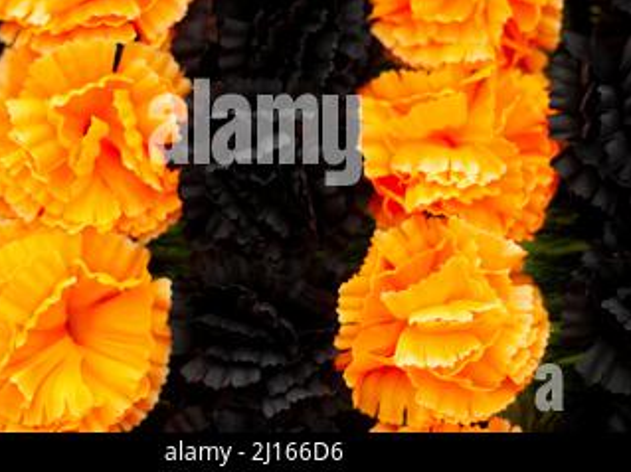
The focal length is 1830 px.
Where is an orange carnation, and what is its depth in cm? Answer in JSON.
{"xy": [56, 330], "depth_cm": 55.4}
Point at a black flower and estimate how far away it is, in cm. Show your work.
Location: (279, 20)
Edges: (190, 8), (370, 36)
Span in pixels = √((370 - 190)² + (36 - 8)²) = 182 px
True span ≈ 5.5 cm
Depth = focal length · true span / span in pixels = 1830 · 5.5 / 182 = 55.3 cm
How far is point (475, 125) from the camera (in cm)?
55.2
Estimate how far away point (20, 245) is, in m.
0.554
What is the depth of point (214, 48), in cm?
56.3
